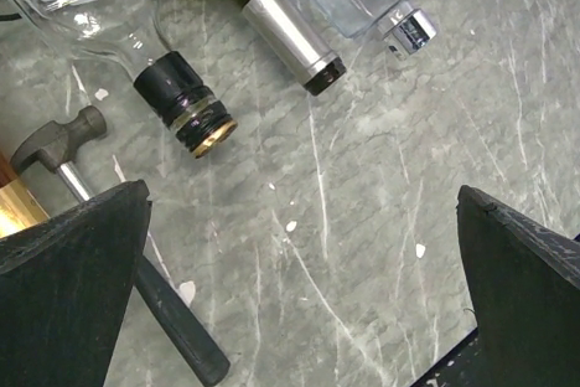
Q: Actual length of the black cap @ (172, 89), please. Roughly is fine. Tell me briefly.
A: 50 mm, roughly.
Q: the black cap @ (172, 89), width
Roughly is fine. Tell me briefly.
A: About 27 mm, judging by the image.
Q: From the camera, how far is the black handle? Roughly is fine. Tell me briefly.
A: Roughly 290 mm.
